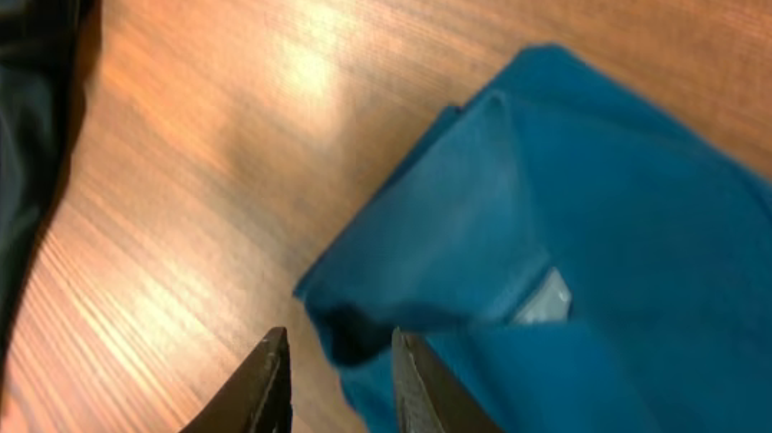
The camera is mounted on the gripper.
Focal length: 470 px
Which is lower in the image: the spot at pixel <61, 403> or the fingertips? In the image, the spot at pixel <61, 403> appears lower than the fingertips.
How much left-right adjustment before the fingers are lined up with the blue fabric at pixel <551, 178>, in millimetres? Best guess: 89 mm right.
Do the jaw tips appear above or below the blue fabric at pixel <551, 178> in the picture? In the picture, the jaw tips are below the blue fabric at pixel <551, 178>.
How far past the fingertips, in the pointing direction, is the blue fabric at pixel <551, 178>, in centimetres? Still 11.8 cm.
